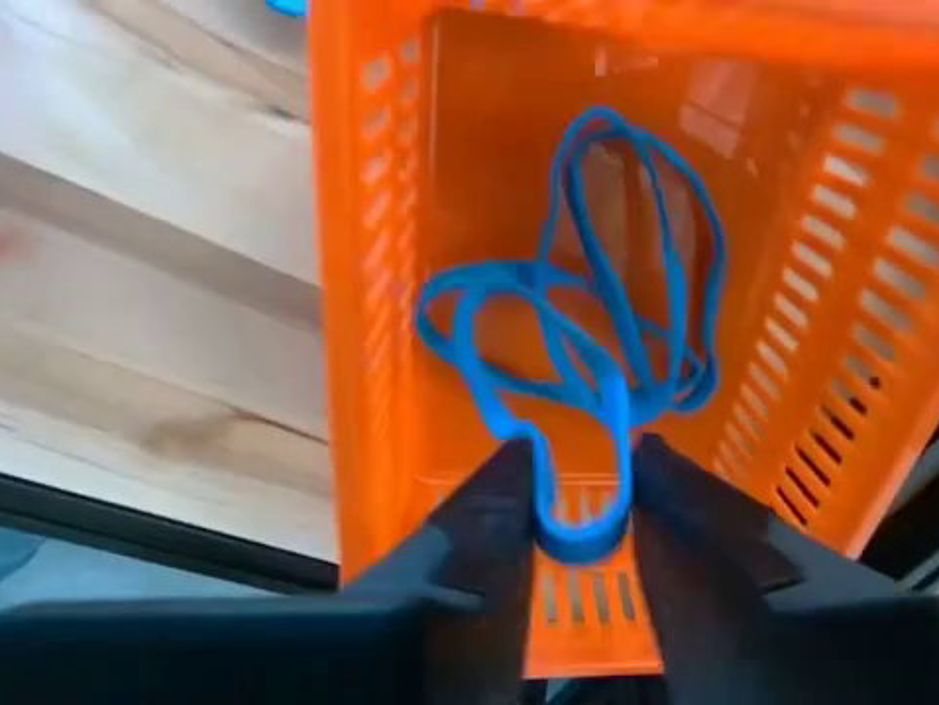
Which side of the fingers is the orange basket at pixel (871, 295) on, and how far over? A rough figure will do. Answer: right: 6 centimeters
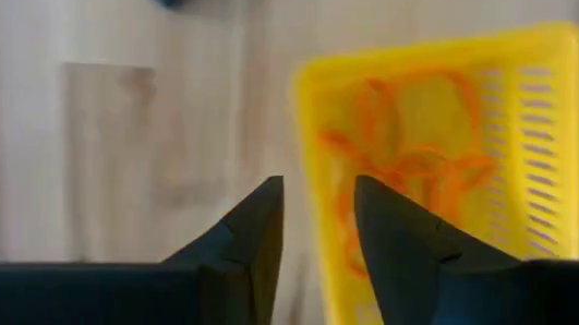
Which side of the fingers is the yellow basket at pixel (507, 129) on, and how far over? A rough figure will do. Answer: right: 10 centimeters
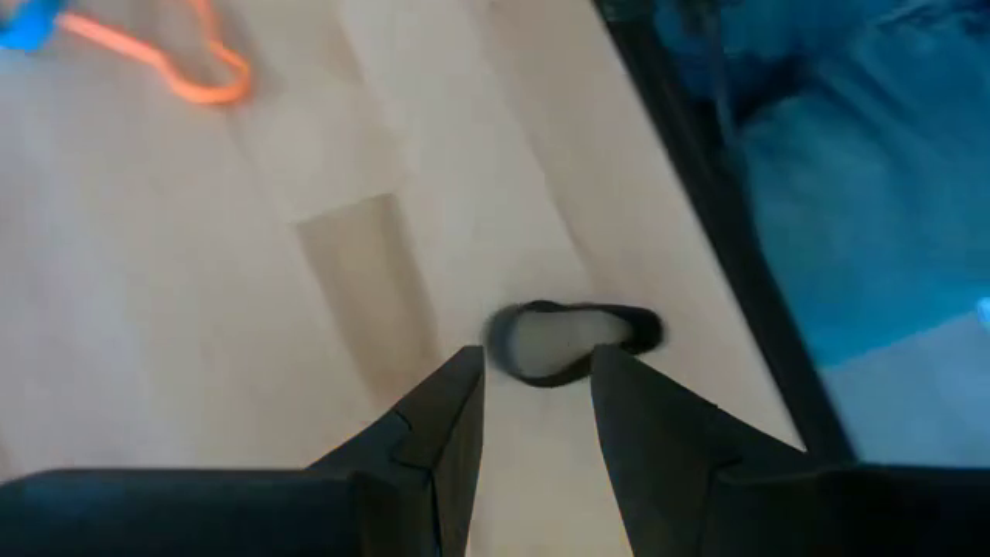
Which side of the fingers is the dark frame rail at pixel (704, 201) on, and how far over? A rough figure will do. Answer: right: 7 centimeters
